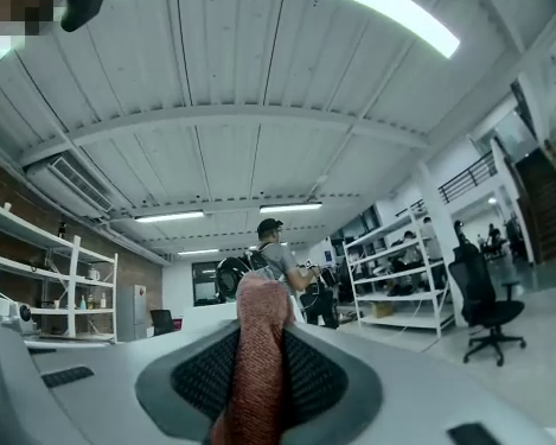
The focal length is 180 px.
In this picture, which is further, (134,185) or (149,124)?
(134,185)

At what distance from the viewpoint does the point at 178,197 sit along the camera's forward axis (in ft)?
9.699

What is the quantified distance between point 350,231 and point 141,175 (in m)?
5.951

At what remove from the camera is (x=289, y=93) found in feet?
5.344

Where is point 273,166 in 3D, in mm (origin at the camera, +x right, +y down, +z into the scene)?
(-66, -855, 2696)

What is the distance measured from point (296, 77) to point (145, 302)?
5017 millimetres

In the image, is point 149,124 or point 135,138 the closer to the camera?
point 149,124

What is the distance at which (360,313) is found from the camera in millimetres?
3883

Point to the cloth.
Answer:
[254,399]

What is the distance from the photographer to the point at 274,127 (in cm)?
202.5

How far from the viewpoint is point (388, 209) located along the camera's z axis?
6013 millimetres

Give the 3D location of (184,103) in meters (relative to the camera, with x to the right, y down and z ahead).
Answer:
(-0.906, -1.205, 1.482)

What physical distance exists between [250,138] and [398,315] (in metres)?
3.962

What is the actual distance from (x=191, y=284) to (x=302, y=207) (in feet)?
12.839

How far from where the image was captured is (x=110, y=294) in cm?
251.0

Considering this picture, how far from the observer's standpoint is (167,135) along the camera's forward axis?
5.860 ft

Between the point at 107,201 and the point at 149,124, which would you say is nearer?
the point at 149,124

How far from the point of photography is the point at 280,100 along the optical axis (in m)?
1.695
